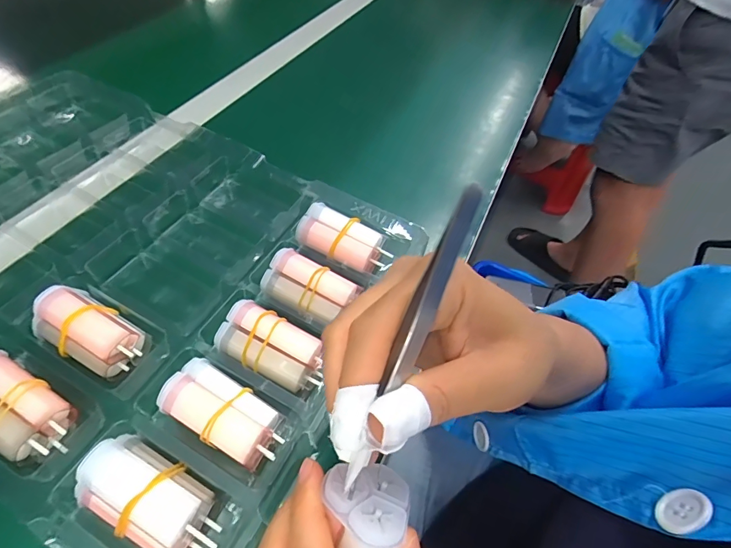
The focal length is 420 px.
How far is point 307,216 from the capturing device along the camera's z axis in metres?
0.31

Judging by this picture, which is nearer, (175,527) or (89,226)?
(175,527)

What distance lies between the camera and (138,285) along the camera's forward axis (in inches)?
11.38

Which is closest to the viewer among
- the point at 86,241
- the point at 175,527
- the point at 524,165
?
the point at 175,527

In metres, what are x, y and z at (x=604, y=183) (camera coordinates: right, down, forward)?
(0.499, -0.192, 0.935)

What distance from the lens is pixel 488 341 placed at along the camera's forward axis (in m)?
0.17

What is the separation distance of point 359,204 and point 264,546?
242mm

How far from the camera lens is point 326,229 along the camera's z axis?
311mm

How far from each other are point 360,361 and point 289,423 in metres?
0.10

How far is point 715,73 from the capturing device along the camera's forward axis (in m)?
0.80

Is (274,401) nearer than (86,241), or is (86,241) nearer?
(274,401)

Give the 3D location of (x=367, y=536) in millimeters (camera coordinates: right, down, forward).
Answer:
(0, 95, 152)

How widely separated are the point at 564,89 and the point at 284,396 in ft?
4.40

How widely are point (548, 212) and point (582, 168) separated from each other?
189 millimetres

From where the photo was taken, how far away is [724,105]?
0.81 meters

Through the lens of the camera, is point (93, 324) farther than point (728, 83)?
No

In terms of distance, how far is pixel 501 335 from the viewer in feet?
0.57

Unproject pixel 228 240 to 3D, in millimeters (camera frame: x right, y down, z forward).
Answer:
(-111, -27, 329)

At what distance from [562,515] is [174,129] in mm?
407

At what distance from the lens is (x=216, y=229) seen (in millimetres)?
333

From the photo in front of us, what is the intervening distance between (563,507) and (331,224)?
22.1 centimetres

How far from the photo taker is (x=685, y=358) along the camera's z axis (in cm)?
25.2

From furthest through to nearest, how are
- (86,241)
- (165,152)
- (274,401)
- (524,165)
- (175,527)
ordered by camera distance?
1. (524,165)
2. (165,152)
3. (86,241)
4. (274,401)
5. (175,527)
